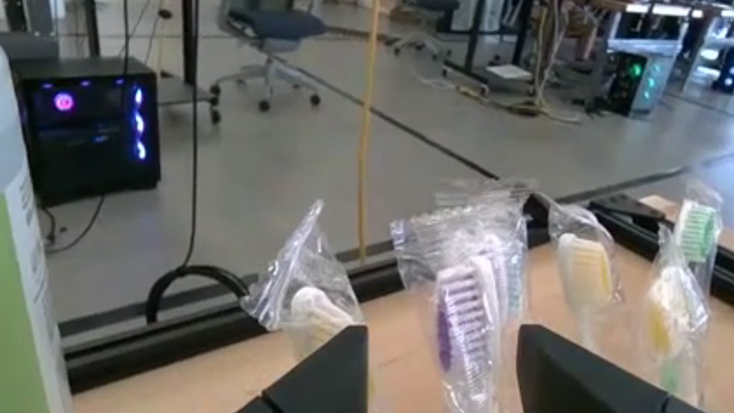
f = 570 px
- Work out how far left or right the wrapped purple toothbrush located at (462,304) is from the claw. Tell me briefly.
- For the wrapped purple toothbrush located at (462,304): 0.8 cm right.
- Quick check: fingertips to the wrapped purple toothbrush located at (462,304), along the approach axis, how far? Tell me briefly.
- Roughly 3.0 cm.
